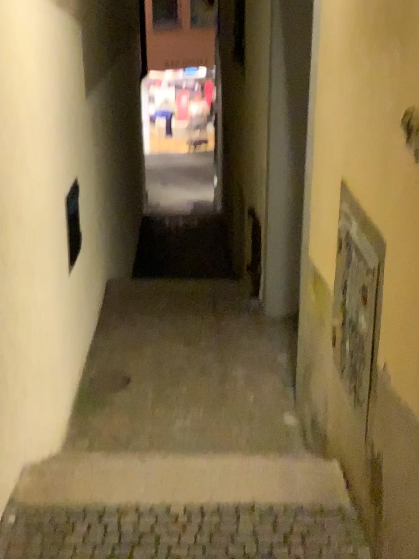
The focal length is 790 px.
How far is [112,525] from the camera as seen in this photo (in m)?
2.98

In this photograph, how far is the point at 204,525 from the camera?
298 cm

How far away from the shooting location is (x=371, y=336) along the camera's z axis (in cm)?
280

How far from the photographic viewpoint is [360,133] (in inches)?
117

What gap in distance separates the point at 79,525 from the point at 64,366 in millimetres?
1693

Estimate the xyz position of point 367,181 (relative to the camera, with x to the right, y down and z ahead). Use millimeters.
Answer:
(568, -351, 2842)

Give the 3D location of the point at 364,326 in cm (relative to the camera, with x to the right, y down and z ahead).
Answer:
(57, 17, 290)

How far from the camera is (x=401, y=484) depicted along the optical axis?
2.42m

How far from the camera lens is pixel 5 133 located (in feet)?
10.1

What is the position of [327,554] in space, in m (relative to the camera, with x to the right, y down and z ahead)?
(0.41, 0.96, 2.74)

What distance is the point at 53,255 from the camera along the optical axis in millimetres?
4182

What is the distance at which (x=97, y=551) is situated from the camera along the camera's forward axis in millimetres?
2803

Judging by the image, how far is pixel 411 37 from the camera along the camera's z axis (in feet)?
7.39

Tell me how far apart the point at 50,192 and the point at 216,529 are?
6.50 ft
